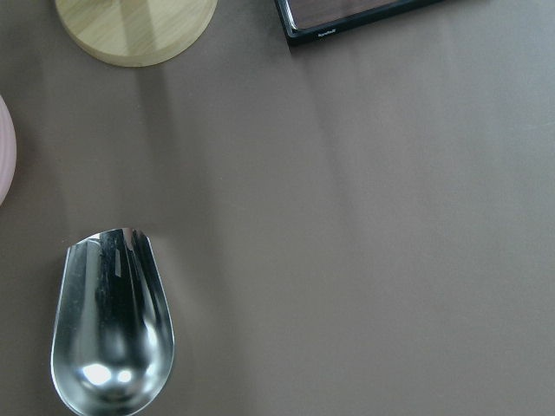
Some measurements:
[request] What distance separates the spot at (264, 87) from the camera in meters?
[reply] 0.362 meters.
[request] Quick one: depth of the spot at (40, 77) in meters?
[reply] 0.367 meters.
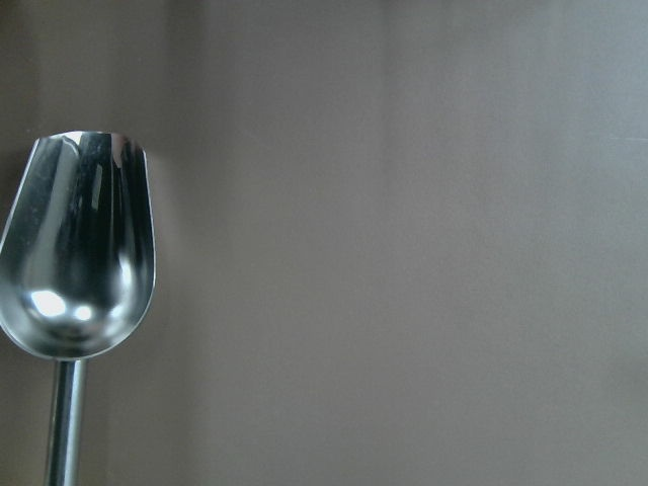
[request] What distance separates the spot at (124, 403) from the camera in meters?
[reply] 0.339 meters.
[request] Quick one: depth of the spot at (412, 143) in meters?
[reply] 0.346 meters.
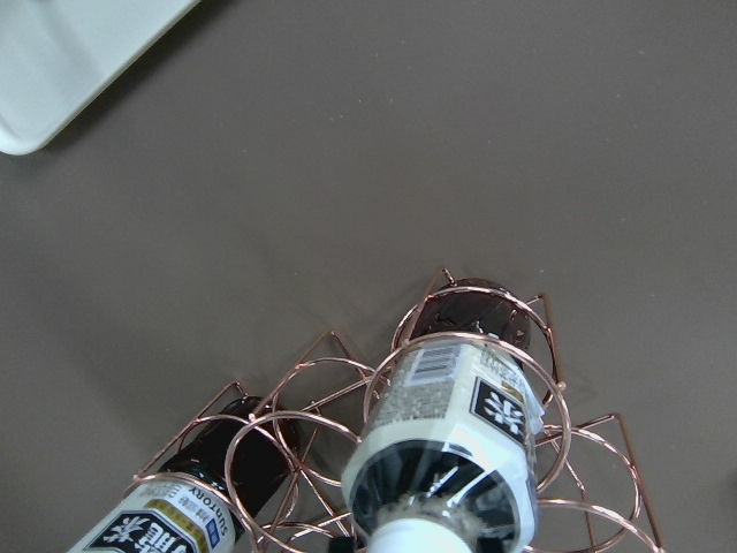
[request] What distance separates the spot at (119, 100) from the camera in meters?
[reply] 0.340 meters.
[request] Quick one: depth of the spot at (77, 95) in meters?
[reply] 0.343 meters.
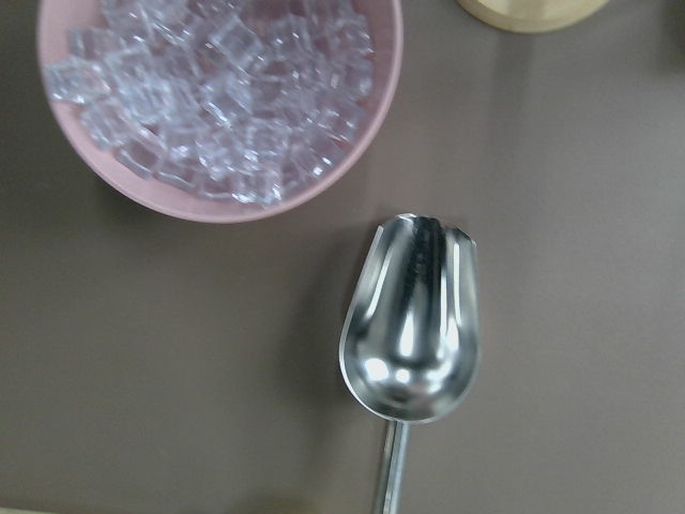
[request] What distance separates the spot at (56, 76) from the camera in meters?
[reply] 0.290 meters.
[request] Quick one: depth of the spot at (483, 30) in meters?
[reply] 0.369 meters.
